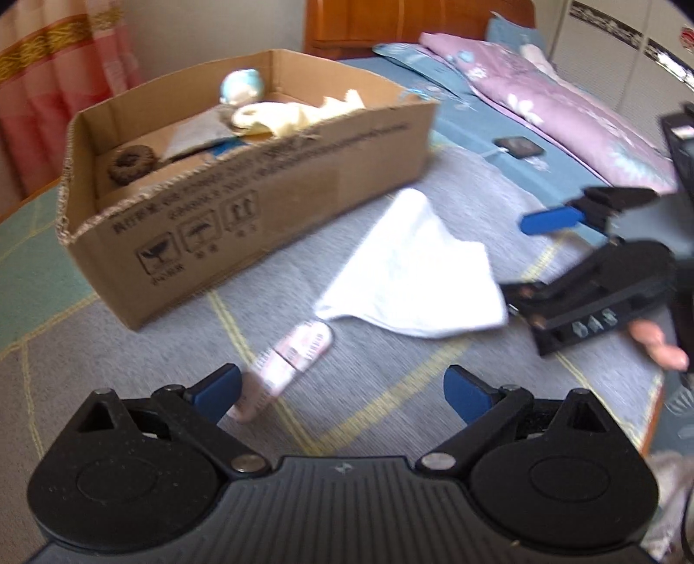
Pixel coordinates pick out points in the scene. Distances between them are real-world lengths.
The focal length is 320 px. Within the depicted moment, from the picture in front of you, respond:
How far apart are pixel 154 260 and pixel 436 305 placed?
151 millimetres

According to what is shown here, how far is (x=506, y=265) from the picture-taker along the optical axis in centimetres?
22.0

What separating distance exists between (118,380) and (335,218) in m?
0.179

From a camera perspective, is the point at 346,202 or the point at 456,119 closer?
the point at 346,202

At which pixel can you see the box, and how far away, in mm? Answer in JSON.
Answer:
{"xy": [260, 203], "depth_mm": 169}

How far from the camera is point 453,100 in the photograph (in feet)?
2.519

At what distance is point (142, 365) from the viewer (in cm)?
15.1

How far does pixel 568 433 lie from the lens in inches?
2.36

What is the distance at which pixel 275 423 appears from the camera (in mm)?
144

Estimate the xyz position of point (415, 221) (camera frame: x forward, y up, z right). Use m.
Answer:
(0.192, 0.043, 0.044)

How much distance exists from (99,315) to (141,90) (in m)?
0.251

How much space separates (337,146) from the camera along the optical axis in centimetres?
17.6

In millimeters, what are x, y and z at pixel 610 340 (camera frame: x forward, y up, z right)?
(180, -36, 201)

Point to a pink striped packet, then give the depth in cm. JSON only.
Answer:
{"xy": [288, 360], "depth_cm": 16.4}

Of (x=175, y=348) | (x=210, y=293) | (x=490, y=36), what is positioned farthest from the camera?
(x=490, y=36)

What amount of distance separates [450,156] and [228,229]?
24.3 centimetres

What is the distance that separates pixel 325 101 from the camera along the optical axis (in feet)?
1.002

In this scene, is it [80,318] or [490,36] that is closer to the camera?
[80,318]

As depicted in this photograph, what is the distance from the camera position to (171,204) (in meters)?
0.129
